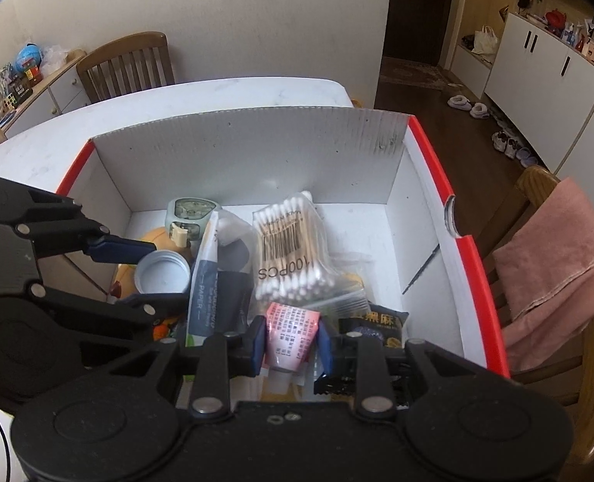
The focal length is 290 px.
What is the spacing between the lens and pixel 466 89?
6.437 ft

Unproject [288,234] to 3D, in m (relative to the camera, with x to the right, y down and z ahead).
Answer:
(-0.006, -0.004, 0.185)

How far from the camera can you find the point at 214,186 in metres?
0.263

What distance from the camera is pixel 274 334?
12.9cm

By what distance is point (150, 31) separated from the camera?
0.828m

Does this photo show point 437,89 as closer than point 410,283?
No

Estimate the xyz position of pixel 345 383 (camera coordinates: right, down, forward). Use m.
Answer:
(0.024, 0.070, 0.128)

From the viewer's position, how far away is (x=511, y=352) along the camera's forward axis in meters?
0.355

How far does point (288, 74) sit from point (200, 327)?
1.215m

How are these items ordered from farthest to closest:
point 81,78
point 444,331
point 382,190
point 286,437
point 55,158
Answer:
point 81,78, point 55,158, point 382,190, point 444,331, point 286,437

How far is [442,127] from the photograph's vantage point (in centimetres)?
170.9

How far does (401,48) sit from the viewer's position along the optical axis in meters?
2.206

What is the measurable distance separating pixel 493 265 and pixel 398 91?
2.021 metres

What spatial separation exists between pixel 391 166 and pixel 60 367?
26.7cm

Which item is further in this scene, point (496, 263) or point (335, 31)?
point (335, 31)

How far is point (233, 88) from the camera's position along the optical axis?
1.455 ft

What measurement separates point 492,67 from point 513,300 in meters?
2.282
